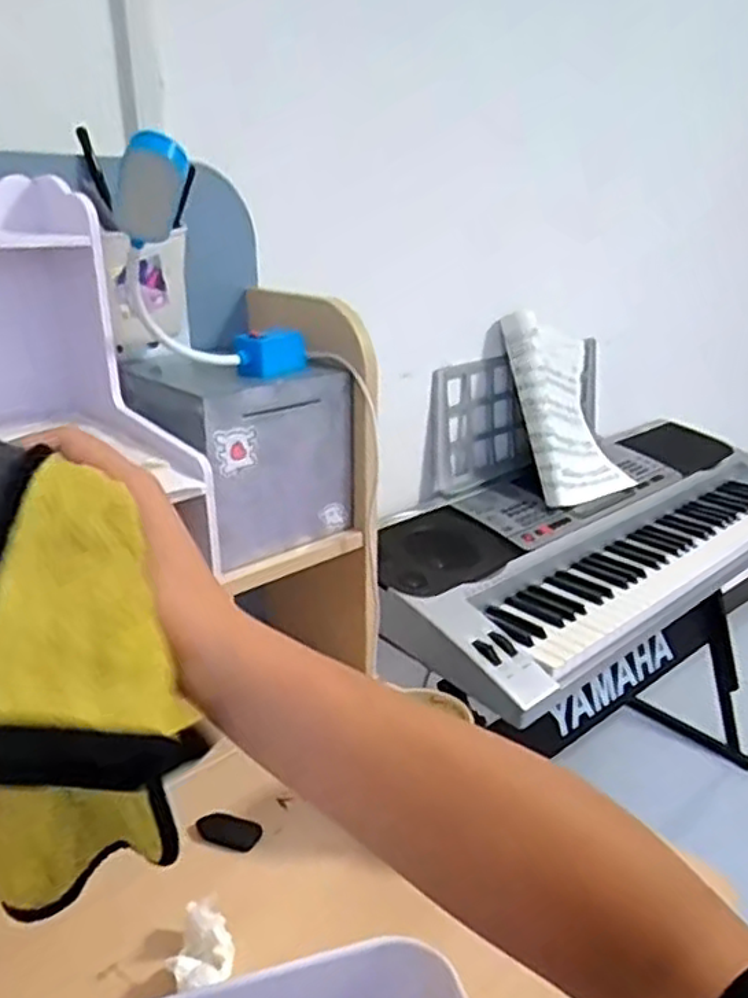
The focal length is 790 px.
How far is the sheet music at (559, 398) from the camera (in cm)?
135.1
